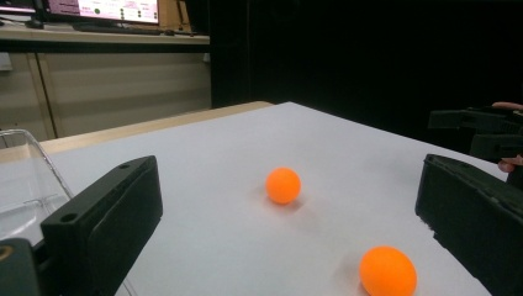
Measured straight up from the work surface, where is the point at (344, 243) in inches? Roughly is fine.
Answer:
0 inches.
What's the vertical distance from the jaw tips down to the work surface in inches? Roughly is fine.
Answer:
5 inches.
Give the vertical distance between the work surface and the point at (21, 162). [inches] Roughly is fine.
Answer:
2 inches.
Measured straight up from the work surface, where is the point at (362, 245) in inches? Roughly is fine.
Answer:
0 inches.
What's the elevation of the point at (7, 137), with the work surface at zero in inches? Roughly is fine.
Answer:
3 inches.
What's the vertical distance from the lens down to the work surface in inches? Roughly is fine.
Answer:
7 inches.
